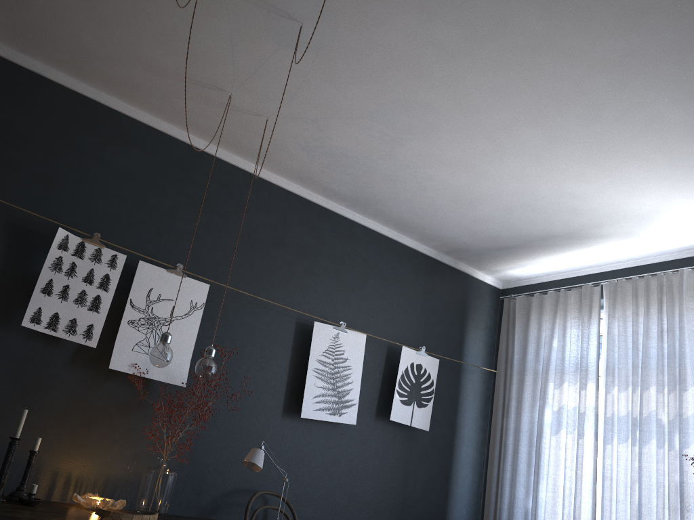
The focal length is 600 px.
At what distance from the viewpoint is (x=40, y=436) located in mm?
3150

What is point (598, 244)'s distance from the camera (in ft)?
14.6

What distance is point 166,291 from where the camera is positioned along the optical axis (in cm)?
359

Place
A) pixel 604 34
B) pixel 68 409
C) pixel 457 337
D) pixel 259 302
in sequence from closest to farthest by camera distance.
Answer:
pixel 604 34, pixel 68 409, pixel 259 302, pixel 457 337

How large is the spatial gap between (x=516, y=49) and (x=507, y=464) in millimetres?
3309

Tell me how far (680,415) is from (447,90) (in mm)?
2519

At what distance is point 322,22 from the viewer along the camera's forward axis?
2.74 meters

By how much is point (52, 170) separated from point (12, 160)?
20 centimetres

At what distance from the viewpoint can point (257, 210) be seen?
13.7 ft

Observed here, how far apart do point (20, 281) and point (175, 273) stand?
82 cm

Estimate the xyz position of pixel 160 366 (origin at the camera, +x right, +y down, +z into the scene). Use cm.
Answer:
(-90, 47, 289)

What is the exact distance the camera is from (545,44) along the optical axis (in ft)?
8.64

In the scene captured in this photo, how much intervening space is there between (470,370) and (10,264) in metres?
3.58

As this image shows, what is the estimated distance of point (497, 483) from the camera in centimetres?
472

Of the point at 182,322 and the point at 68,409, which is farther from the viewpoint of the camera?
the point at 182,322

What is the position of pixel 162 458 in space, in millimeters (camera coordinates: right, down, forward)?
(-1010, 1035, 3297)

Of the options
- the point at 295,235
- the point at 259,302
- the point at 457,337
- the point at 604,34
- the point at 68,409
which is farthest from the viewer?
the point at 457,337

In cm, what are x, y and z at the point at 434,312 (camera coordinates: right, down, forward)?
(73, 36, 503)

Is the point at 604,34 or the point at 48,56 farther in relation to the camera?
the point at 48,56

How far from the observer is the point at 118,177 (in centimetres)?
362

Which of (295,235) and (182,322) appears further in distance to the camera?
(295,235)

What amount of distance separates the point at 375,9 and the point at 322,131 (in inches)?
42.7

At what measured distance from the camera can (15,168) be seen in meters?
3.29
